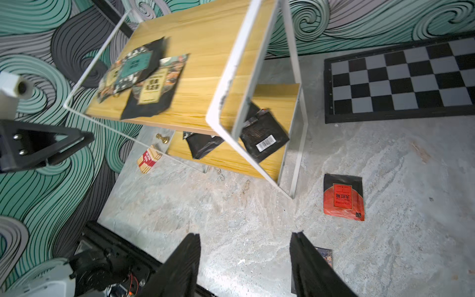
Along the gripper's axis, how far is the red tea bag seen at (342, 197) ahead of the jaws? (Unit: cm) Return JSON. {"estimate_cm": 22.7}
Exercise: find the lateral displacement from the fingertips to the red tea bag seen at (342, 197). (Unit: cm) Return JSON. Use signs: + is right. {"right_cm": 22.5}
